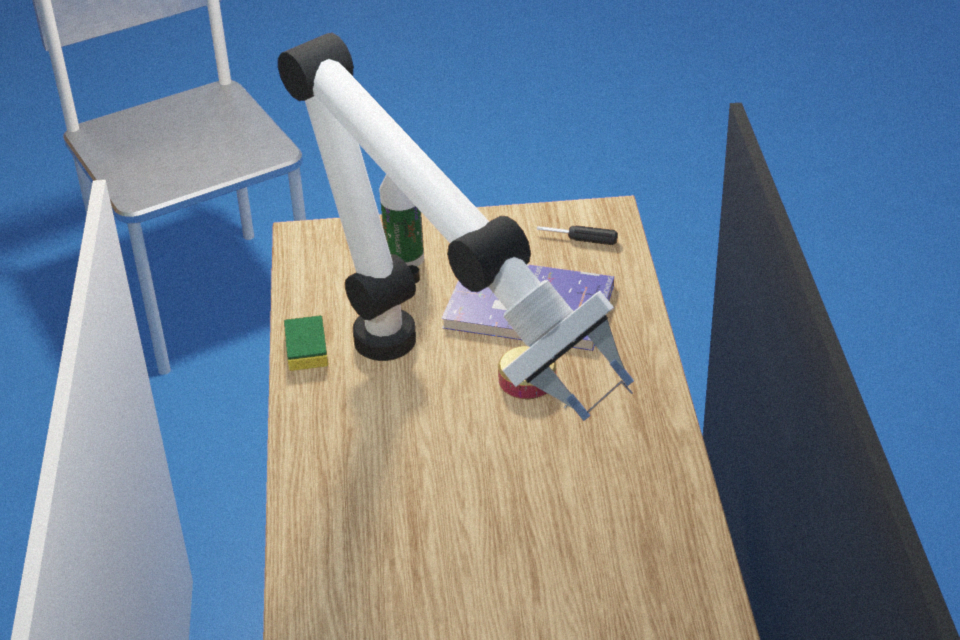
Question: Is the distance from the camera to point (288, 558) greater than the distance to the screwdriver at (587, 234)? (Y/N)
Answer: N

Question: Is the distance from the camera to the bottle at (401, 224) greater than the distance to point (351, 106)? (Y/N)
Answer: Y

Question: Is the distance from the camera to the sponge at (305, 343) greater than the distance to point (915, 183)? (Y/N)
Answer: N

Question: Is the distance from the camera to point (573, 236) greater than the distance to point (392, 126)? (Y/N)
Answer: Y

